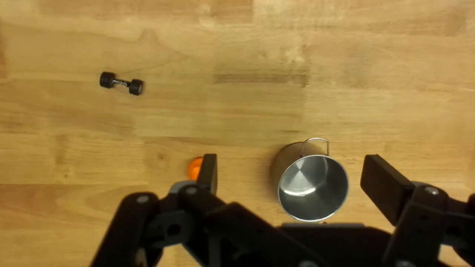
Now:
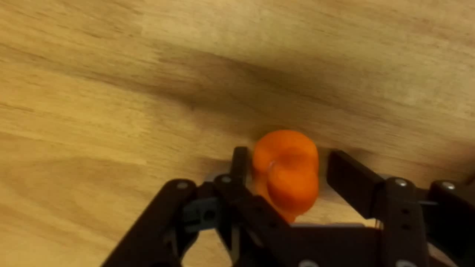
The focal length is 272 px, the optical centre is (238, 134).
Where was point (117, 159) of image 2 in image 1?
[139, 185]
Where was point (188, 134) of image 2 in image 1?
[166, 169]
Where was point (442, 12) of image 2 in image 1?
[242, 107]
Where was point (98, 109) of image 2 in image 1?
[128, 167]
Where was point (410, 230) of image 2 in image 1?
on the gripper
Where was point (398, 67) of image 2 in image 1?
[235, 127]
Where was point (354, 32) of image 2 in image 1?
[215, 119]
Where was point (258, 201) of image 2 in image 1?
on the gripper
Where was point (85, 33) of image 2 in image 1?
[118, 141]
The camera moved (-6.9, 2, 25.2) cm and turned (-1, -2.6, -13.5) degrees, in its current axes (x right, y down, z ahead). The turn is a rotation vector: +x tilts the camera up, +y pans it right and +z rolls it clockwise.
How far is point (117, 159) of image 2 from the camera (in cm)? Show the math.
In image 1: (139, 185)
Lens distortion: small
Without the rotation = (139, 185) rotated by (1, 2.6, 13.5) degrees = (144, 157)
Parallax in x = 144 - 117 = 27 px
Pixels from centre = 144 - 238 = -94 px
Depth = (focal length * move right - pixels from centre * move ahead) / parallax = (272 * (-6.9) - (-94) * 25.2) / 27 = (-1876.8 - (-2368.8)) / 27 = 492 / 27 = 18.2 cm
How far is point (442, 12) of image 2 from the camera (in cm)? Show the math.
In image 1: (242, 107)
Lens distortion: small
Without the rotation = (242, 107) rotated by (1, 2.6, 13.5) degrees = (261, 105)
Parallax in x = 261 - 442 = -181 px
Pixels from centre = 261 - 238 = 23 px
Depth = (focal length * move right - pixels from centre * move ahead) / parallax = (272 * (-6.9) - 23 * 25.2) / (-181) = (-1876.8 - 579.6) / (-181) = -2456.4 / (-181) = 13.6 cm
